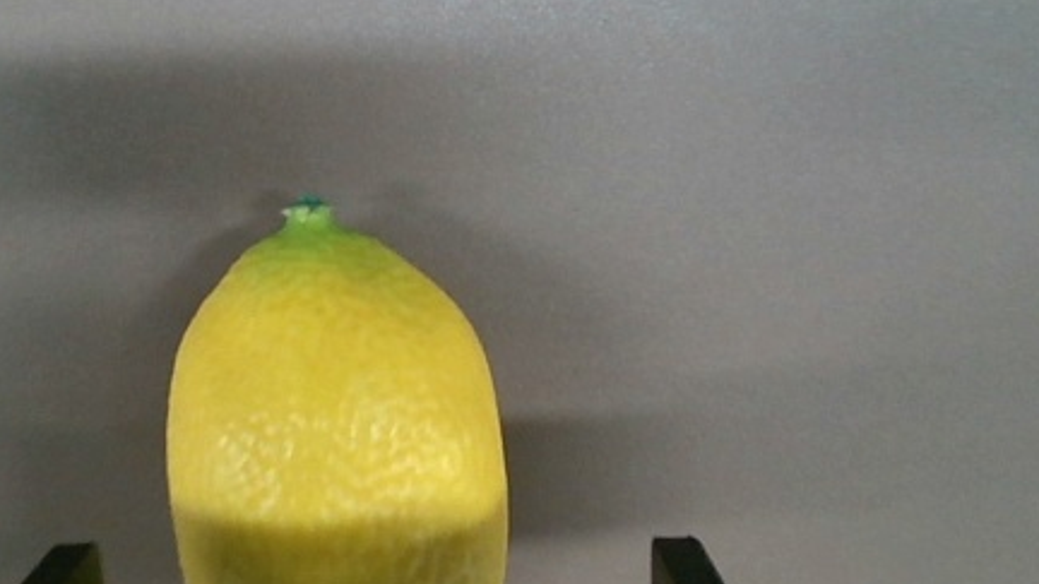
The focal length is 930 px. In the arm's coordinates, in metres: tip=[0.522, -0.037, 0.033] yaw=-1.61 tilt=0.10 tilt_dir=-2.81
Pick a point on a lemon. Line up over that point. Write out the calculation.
Lemon: pixel (337, 450)
Going straight down, the gripper lands at: (380, 553)
Error right in the picture ~ -0.005 m
Error up in the picture ~ 0.027 m
Picture right, in the arm's axes = (cos(yaw), sin(yaw)) = (cos(-1.61), sin(-1.61)) = (-0.039, -0.999)
Picture up, in the arm's axes = (-sin(yaw), cos(yaw)) = (0.999, -0.039)
Move = error right * picture right + error up * picture up = -0.005 * (-0.039, -0.999) + 0.027 * (0.999, -0.039) = (0.027, 0.004) m
Target = tip + move = (0.522, -0.037) + (0.027, 0.004) = (0.549, -0.033) m
Distance to move = sqrt(0.027**2 + 0.004**2) = 0.027 m
Lined up before the move (within 0.02 m)? 0.027 >= 0.02, so no
